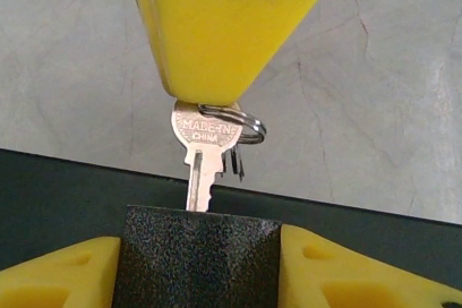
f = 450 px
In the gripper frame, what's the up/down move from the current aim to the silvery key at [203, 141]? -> Up: 1.9 cm.
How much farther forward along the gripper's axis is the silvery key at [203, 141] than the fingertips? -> Roughly 1.6 cm.
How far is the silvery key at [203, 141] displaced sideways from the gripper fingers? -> Right: 0.2 cm.
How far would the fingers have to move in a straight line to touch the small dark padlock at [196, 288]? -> Roughly 1.1 cm.
